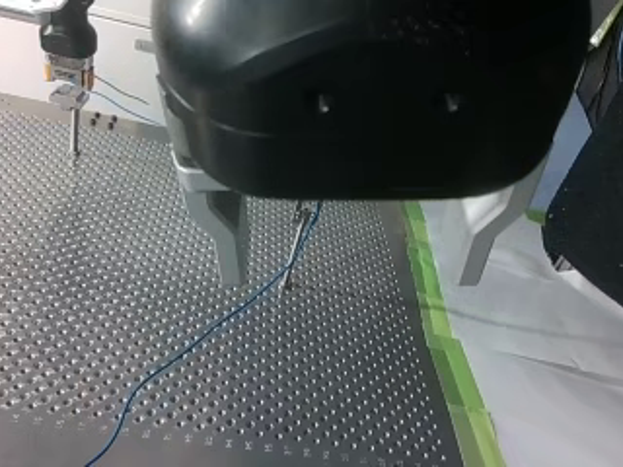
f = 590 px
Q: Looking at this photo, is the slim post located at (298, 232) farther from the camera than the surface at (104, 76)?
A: nope
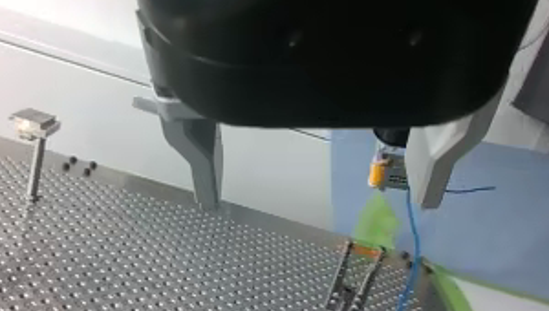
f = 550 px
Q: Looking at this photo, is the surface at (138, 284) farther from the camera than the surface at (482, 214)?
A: nope
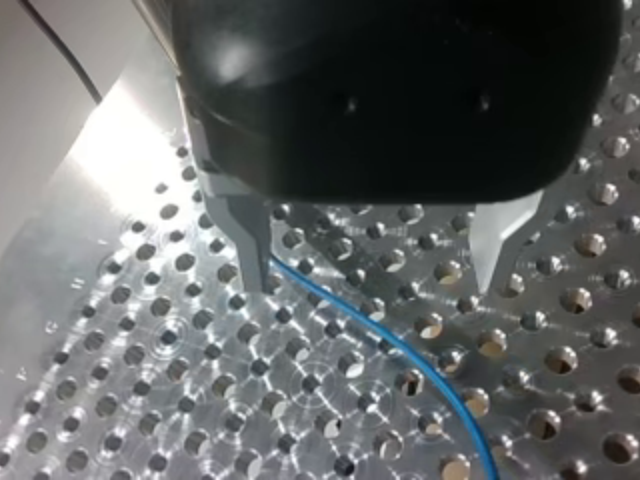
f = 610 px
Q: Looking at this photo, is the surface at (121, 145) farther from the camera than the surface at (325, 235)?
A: yep
